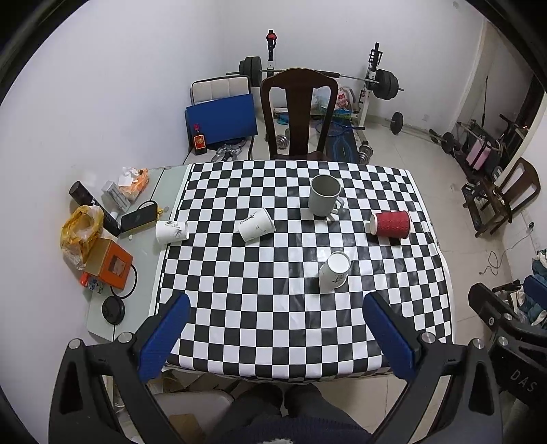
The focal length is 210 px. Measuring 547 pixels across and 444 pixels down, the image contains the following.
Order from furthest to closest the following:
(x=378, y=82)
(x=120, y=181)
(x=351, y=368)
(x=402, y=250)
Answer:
1. (x=378, y=82)
2. (x=120, y=181)
3. (x=402, y=250)
4. (x=351, y=368)

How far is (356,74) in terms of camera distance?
1657mm

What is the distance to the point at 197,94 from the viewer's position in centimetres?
110.2

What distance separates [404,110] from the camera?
1919 mm

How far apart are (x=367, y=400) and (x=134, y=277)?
1278 mm

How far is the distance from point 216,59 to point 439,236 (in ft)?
8.00

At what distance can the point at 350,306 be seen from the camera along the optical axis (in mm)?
467

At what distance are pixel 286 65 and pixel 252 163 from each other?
68.06 inches

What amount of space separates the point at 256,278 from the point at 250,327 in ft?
0.40

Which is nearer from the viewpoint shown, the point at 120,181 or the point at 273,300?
the point at 273,300

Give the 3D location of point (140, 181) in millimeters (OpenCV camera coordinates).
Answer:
(-497, -185, 645)

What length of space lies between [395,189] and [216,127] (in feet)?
3.50

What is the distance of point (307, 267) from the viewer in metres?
0.52

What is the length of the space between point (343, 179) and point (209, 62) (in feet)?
4.98

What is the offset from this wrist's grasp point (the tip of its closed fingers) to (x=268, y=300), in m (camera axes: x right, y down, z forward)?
(-0.015, 0.131, 0.352)

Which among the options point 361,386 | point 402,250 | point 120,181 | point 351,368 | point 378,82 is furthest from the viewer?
point 378,82

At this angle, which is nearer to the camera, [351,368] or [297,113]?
[351,368]

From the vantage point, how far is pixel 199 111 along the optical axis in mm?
1083

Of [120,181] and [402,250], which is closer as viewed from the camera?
[402,250]

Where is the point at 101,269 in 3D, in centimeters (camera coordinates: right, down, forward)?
(-45.1, 9.9, 39.8)

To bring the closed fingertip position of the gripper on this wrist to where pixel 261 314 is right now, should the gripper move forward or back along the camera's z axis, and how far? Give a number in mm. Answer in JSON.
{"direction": "forward", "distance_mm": 335}

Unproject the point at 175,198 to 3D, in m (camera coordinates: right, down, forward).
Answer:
(-0.337, -0.111, 0.650)

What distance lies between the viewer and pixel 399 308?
1.488 feet

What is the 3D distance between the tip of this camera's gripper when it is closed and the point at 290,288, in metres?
0.38

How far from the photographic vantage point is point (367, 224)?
584mm

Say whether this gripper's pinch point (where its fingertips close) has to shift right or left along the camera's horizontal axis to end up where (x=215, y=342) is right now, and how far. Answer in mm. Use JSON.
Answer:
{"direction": "left", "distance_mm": 139}

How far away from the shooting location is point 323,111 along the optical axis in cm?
177.7
